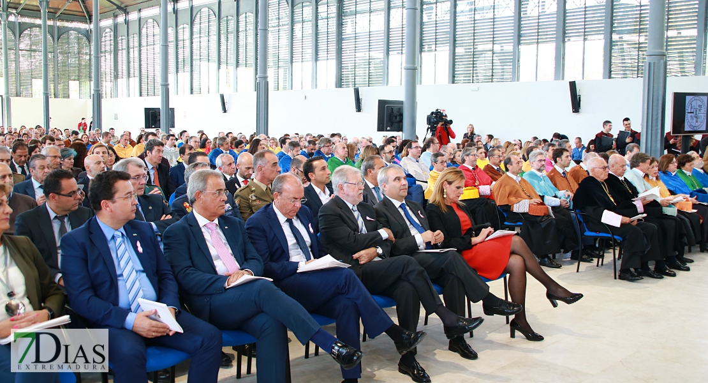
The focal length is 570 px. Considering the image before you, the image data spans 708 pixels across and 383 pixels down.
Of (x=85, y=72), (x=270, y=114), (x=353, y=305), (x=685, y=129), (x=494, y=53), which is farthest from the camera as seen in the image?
(x=85, y=72)

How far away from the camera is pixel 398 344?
10.7ft

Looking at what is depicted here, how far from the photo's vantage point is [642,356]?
371 cm

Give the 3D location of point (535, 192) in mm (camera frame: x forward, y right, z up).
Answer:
(6262, 1984, -10)

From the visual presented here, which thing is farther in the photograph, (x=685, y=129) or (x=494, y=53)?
(x=494, y=53)

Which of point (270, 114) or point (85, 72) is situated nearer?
point (270, 114)

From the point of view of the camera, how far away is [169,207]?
14.5ft

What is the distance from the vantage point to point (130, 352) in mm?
2410

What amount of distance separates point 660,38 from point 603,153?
74.8 inches

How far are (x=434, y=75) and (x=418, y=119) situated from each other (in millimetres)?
1363

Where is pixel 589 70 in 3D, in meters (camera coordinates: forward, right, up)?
(13.78, 5.67, 2.91)

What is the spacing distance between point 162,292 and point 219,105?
20.4 meters

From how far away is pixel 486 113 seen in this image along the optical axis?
15125 mm

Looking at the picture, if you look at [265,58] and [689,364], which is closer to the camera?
[689,364]

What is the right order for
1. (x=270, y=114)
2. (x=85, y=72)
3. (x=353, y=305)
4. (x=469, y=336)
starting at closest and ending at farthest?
(x=353, y=305) < (x=469, y=336) < (x=270, y=114) < (x=85, y=72)

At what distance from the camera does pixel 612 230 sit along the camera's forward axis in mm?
5781

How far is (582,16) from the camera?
13.9m

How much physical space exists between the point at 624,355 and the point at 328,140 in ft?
19.3

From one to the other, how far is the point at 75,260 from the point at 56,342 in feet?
1.20

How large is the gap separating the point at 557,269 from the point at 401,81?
1183 centimetres

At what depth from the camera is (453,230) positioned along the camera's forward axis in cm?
425

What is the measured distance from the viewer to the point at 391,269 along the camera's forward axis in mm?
3486

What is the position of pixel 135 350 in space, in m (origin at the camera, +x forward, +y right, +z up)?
(2.43, -0.93, -0.67)
